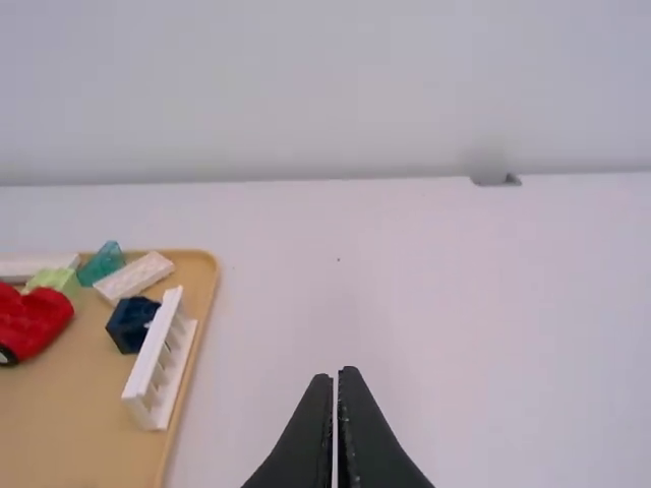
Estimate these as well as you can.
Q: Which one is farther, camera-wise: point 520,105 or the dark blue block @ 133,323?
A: point 520,105
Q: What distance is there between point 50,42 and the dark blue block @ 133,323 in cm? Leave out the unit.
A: 38.5
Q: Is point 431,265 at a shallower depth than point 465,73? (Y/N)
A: Y
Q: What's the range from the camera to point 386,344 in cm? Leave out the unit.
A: 32.1
